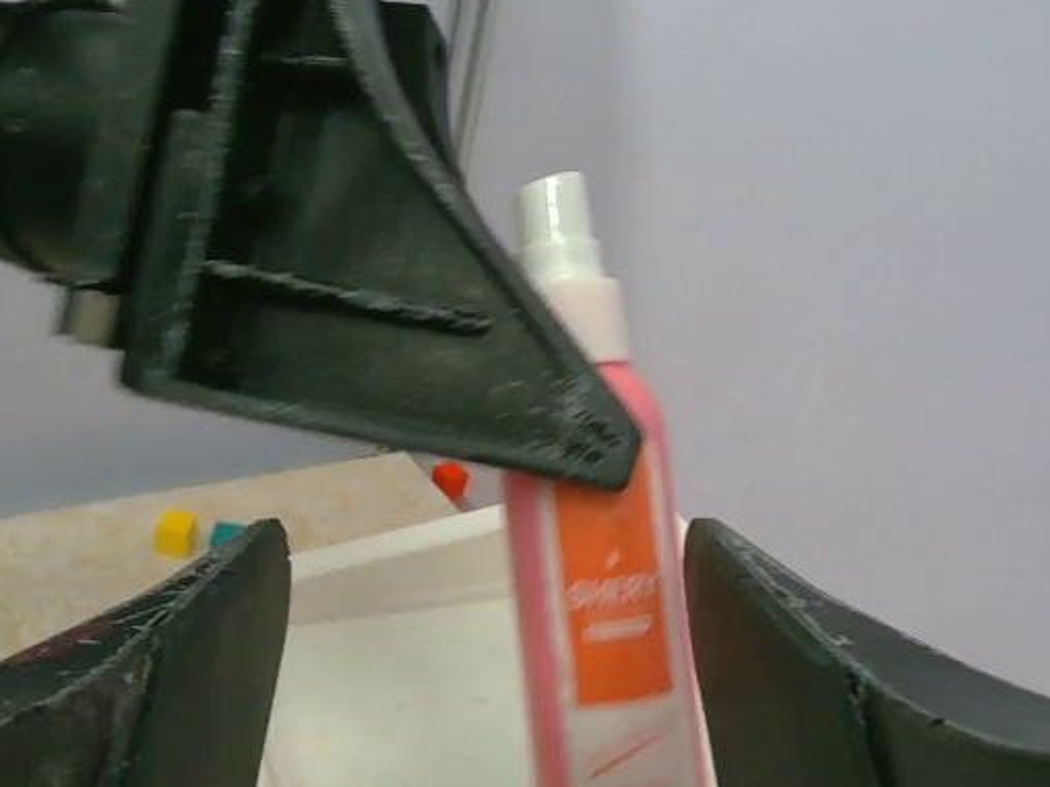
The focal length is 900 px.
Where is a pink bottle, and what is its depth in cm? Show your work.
Position in the image: (619, 748)
Endpoints: (506, 523), (673, 504)
Apparent size = sqrt((673 - 506)^2 + (523 - 504)^2) = 168 px
Physical size: about 3.1 cm
Depth = focal length * physical size / apparent size = 900 * 3.1 / 168 = 16.6 cm
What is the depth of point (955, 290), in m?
0.482
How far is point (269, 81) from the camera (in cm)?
15.4
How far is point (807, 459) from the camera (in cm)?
57.2
